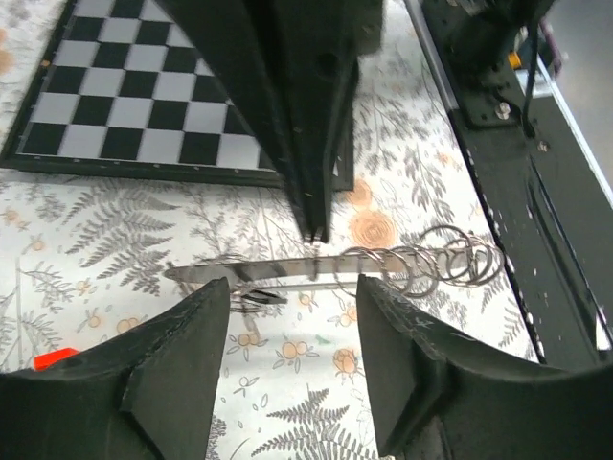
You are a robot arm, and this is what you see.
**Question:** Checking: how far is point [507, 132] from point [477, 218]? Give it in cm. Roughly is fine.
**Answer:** 11 centimetres

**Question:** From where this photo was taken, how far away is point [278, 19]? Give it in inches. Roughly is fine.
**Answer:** 4 inches

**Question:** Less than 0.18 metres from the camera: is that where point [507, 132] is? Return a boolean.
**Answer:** False

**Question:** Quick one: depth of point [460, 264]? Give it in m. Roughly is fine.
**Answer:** 0.36 metres

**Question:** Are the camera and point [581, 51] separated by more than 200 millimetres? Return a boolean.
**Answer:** True

